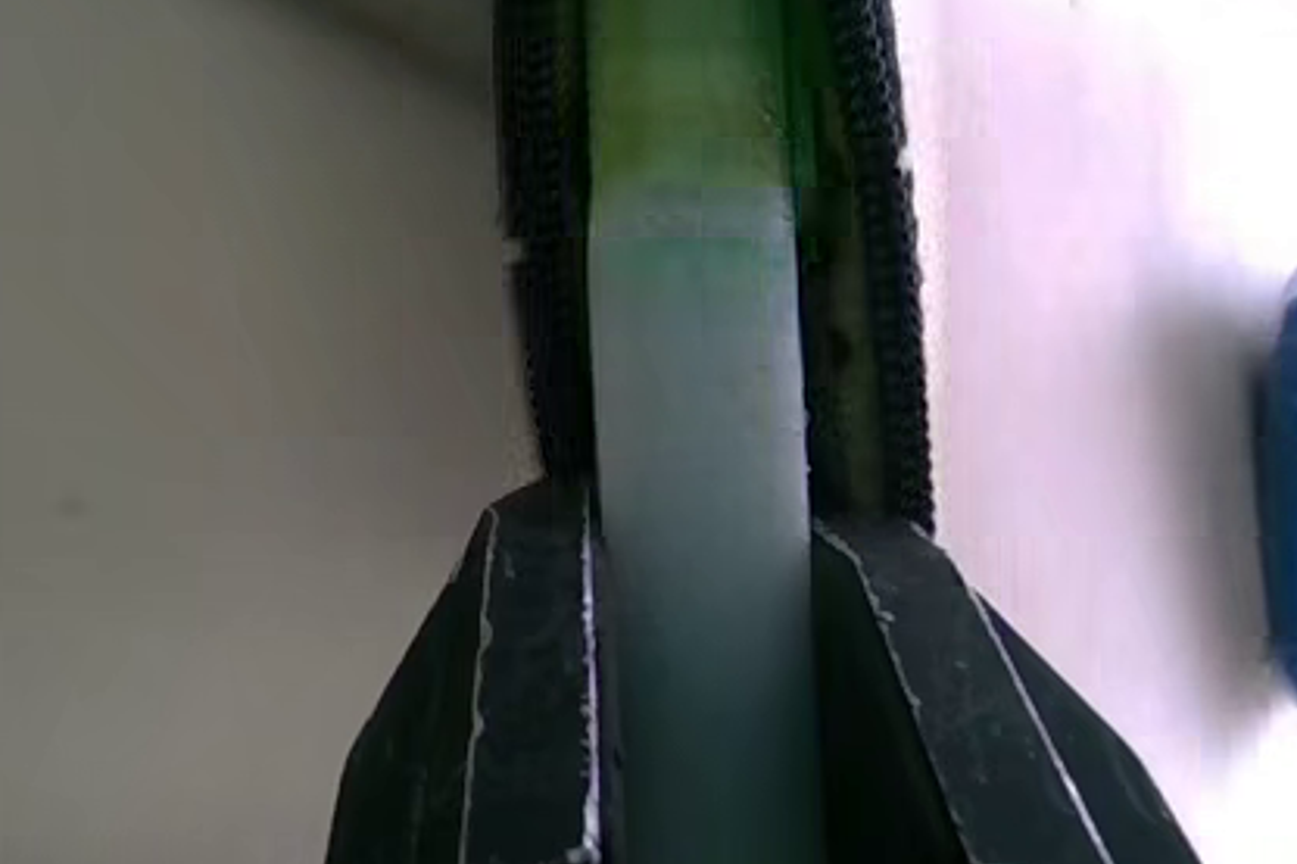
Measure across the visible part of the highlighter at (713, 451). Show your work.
Actual size ≈ 1.4 cm
Opposite edges: (595, 458), (804, 447)
Apparent size = √((804 - 595)² + (458 - 447)²) = 209 px
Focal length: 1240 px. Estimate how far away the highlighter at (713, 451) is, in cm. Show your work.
Depth = focal length · actual size / apparent size = 1240 · 1.4 / 209 = 8.3 cm
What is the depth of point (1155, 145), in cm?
35.5
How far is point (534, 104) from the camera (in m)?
0.094
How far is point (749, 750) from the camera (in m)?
0.079
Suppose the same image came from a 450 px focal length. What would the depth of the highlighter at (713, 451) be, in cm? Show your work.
Depth = focal length · actual size / apparent size = 450 · 1.4 / 209 = 3.0 cm
